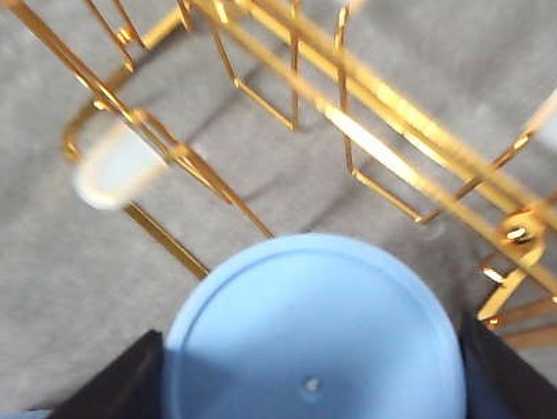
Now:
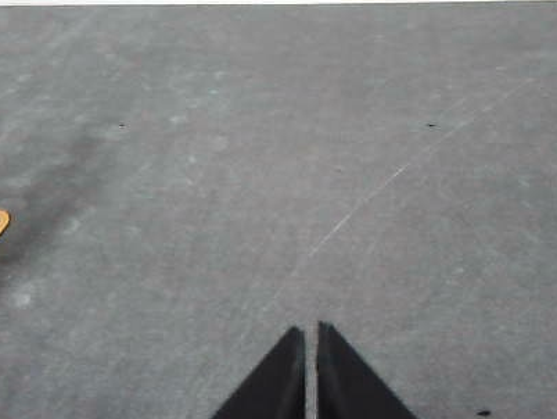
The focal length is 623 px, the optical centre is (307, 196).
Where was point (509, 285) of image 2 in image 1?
out of view
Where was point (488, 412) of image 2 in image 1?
out of view
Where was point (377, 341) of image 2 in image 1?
out of view
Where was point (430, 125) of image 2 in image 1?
hidden
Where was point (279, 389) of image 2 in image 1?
on the gripper
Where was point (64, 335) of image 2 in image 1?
out of view
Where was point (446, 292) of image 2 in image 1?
out of view
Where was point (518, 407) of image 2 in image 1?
out of view
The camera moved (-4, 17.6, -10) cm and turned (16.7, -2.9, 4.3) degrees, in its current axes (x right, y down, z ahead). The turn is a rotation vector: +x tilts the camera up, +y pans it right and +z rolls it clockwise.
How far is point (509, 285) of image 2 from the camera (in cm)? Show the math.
Match in image 1: out of view, so can't triangulate
Depth: about 31.2 cm
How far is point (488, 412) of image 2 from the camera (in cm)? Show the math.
Match in image 1: out of view, so can't triangulate
Depth: about 26.7 cm
